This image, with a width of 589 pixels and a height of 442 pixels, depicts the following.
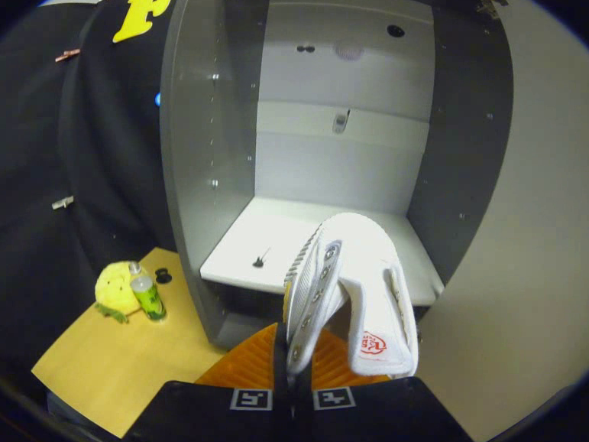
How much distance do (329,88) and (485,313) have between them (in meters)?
0.47

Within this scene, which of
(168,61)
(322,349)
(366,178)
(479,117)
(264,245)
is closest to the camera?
(322,349)

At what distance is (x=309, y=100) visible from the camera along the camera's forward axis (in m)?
0.42

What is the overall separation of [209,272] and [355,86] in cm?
43.6

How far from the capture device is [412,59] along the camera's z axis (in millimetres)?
339

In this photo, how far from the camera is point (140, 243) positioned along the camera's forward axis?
740 millimetres

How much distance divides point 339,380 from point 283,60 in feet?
1.66

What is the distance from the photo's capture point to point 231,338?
15.88 inches

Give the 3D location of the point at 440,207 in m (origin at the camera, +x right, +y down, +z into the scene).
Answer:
(0.237, -0.024, 0.359)

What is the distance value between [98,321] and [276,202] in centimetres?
61.4

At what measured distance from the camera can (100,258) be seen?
762mm

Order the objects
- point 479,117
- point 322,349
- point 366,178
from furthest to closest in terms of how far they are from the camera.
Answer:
1. point 366,178
2. point 479,117
3. point 322,349

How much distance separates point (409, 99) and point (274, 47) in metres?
0.28

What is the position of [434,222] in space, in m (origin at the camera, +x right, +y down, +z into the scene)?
(0.237, 0.003, 0.379)

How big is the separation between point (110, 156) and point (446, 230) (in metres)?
0.85

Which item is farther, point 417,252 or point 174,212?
point 417,252

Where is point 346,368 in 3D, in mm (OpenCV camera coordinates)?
(22, 73, 89)

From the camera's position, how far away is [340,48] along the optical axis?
0.35 meters

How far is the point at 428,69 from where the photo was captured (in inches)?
13.54

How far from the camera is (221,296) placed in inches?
16.11

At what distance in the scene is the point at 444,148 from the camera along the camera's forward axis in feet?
1.15

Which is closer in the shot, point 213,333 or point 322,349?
point 322,349

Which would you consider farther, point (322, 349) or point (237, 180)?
point (237, 180)
